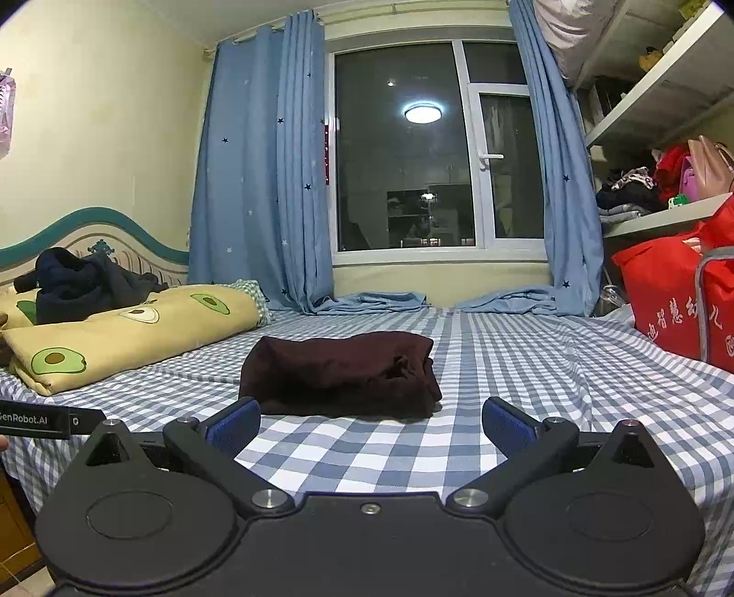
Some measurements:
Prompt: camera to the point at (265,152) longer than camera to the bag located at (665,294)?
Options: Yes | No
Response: Yes

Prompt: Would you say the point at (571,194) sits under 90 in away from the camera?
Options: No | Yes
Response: Yes

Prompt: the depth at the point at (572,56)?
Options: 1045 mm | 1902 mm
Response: 1045 mm

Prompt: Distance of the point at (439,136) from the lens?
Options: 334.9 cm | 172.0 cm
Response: 172.0 cm

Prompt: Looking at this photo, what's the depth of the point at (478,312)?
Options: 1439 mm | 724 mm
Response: 1439 mm

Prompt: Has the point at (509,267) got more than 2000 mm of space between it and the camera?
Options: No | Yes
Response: No

